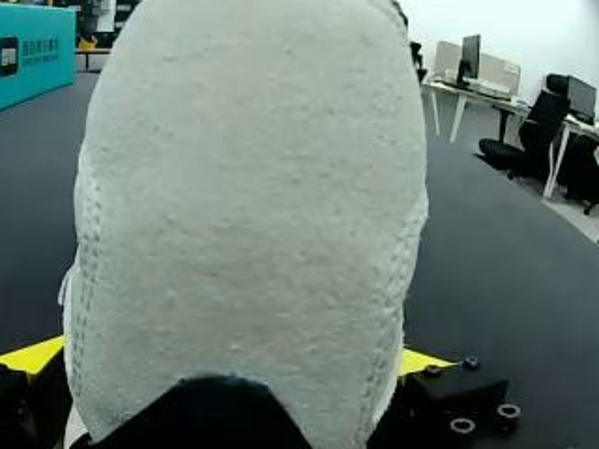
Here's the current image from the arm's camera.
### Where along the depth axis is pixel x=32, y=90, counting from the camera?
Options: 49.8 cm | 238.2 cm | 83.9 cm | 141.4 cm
49.8 cm

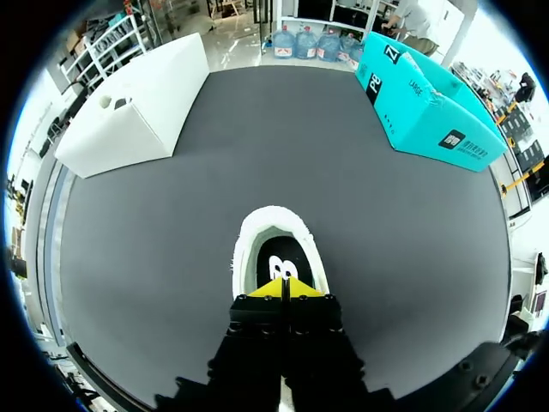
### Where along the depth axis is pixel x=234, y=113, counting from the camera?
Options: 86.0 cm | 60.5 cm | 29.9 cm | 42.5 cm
29.9 cm

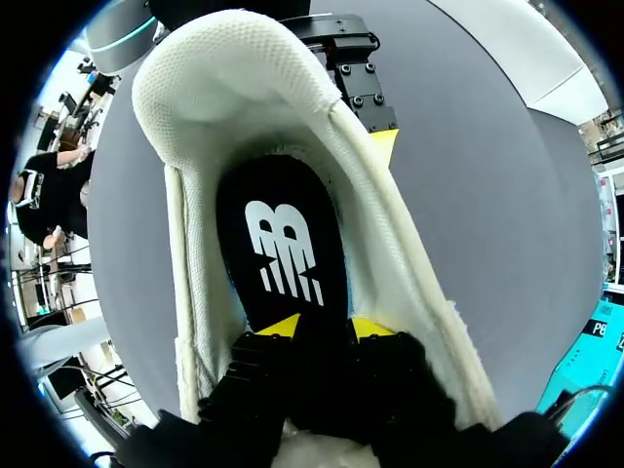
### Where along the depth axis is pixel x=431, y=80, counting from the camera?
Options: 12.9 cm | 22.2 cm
12.9 cm

